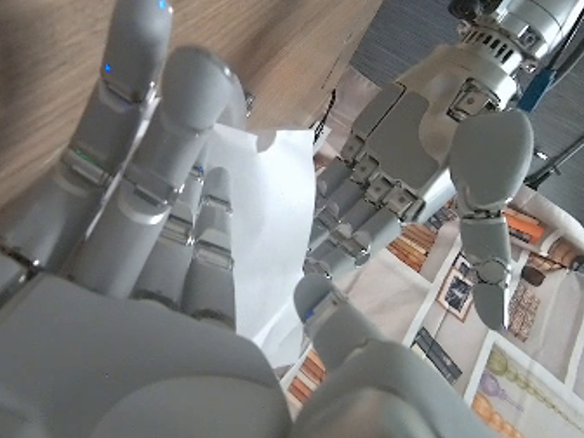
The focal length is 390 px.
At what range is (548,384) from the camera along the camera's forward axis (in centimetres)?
95.2

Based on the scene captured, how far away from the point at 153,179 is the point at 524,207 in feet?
4.118

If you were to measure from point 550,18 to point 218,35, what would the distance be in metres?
0.212

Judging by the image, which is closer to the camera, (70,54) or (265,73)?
(70,54)

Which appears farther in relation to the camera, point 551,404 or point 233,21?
point 551,404

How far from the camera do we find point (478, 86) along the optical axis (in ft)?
0.967

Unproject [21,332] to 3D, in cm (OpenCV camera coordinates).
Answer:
(-4.3, 1.7, 5.4)

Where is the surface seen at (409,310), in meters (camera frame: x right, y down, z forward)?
(0.235, 0.179, 0.918)

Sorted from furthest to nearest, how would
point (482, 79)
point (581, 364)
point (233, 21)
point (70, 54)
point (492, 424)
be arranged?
point (581, 364) > point (492, 424) > point (482, 79) > point (233, 21) > point (70, 54)

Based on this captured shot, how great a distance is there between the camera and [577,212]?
225.5cm

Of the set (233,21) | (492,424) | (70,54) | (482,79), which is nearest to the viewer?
(70,54)

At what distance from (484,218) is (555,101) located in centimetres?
204.1

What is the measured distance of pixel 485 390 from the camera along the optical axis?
2.908 feet

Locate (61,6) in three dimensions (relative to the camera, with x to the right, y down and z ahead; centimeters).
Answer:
(-6.9, -5.9, 10.2)

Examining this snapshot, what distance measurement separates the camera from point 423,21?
199.9 centimetres

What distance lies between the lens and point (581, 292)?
113.7 cm

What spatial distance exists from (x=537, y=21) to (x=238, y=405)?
30.8 cm

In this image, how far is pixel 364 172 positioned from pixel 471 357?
726 millimetres

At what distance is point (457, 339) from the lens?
36.50 inches

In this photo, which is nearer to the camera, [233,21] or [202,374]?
[202,374]

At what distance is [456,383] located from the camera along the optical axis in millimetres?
867

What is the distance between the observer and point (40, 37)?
101mm

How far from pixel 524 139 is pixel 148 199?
0.237 m
